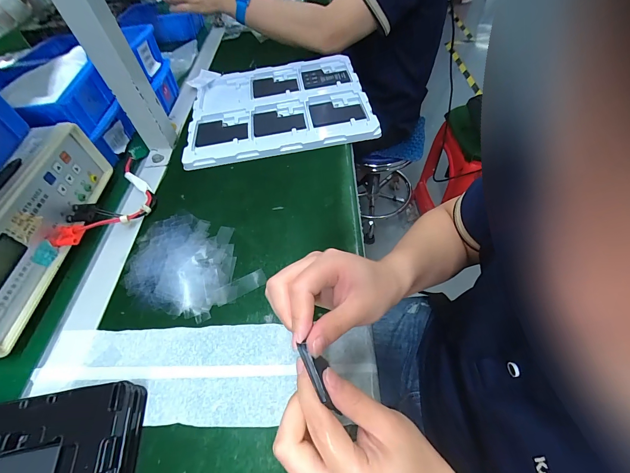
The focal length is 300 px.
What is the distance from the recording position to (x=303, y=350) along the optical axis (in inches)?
7.72

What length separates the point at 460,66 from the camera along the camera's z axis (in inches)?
73.13

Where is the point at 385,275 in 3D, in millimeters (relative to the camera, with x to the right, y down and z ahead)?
(59, 32, 247)

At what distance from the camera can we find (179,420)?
27.0 centimetres

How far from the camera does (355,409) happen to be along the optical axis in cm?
18.6

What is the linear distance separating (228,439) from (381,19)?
0.779 m

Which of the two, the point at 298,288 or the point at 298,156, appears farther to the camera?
the point at 298,156

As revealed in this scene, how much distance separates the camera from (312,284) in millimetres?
206

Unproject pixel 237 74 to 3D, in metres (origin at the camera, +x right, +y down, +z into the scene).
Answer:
(-0.157, -0.328, 0.606)

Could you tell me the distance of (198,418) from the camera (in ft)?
0.887

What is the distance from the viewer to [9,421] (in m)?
0.255

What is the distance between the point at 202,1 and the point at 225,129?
294 millimetres

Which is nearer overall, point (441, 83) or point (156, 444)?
point (156, 444)

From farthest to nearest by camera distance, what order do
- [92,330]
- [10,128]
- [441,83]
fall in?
[441,83] → [10,128] → [92,330]

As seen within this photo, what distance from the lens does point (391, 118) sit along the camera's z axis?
0.869m

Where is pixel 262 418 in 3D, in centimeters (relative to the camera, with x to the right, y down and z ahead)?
(-4.7, 16.2, 26.6)

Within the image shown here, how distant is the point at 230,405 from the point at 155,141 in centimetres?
42.0

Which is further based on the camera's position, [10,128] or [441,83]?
[441,83]

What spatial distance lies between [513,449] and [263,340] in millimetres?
225

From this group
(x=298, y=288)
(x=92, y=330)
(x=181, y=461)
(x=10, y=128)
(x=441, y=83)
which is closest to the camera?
(x=298, y=288)

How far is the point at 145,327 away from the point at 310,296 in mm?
226

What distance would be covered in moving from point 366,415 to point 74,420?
24.5 centimetres

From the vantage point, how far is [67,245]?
0.372 m
